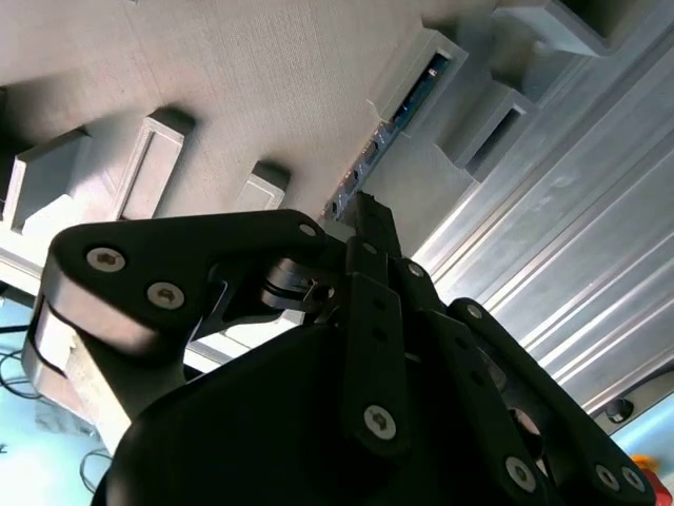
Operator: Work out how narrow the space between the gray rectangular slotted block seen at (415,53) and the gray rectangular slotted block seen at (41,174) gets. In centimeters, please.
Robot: 12.3 centimeters.
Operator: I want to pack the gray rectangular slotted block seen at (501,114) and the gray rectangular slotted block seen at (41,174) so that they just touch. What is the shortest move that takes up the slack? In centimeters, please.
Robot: 15.2 centimeters.
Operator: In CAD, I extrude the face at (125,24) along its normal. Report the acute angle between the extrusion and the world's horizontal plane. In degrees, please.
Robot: 90°.
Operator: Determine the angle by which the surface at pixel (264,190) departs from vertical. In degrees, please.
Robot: 82°.
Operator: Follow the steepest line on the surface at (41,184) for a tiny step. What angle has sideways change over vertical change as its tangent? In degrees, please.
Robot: 3°.
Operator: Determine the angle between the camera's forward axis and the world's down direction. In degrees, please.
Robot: 31°.
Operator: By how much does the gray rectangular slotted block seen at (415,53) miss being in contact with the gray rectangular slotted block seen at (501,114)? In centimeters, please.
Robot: 2.0 centimeters.
